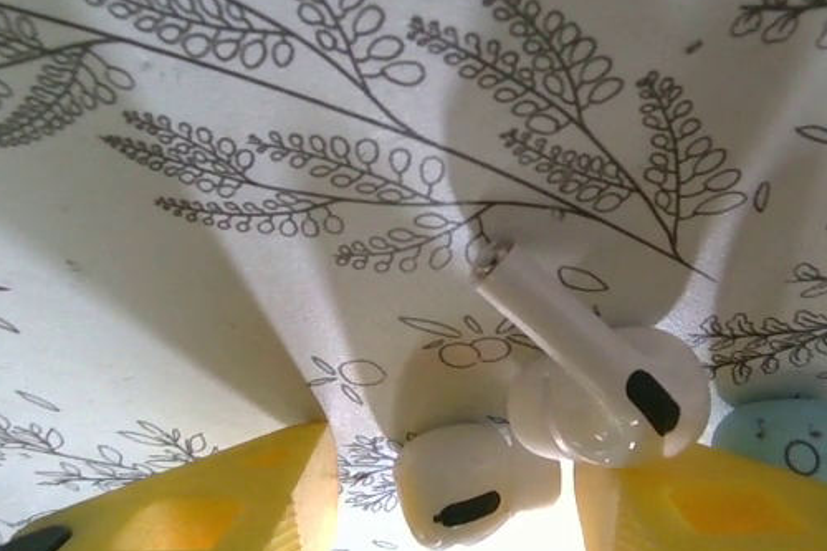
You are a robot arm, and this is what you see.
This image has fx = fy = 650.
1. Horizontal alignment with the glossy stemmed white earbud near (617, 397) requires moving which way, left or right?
Confirmed: right.
